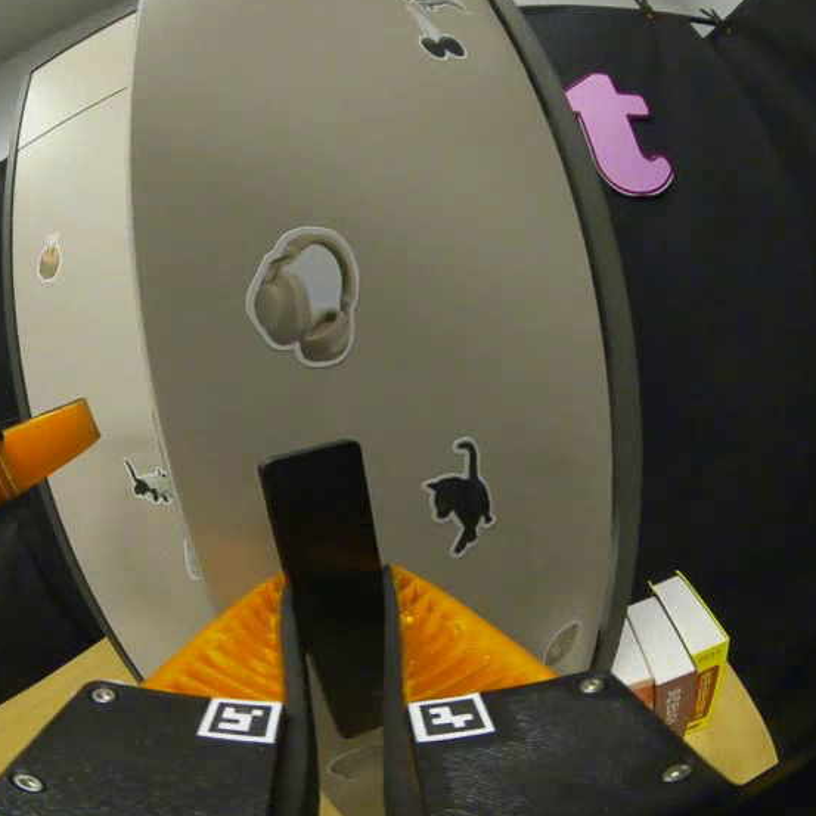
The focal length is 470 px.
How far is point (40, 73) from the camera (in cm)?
39.1
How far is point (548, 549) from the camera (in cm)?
22.4
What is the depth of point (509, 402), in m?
0.209
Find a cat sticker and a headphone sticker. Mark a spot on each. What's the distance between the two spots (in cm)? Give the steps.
Cat sticker: pixel (458, 492), depth ≈ 19.4 cm
Headphone sticker: pixel (300, 329), depth ≈ 16.6 cm
Gap in the image plane ≈ 10.2 cm
Depth gap = 19.4 - 16.6 = 2.8 cm
Distance = √(gap in the image plane² + depth gap²) = √(10.2² + 2.8²) = 10.6 cm
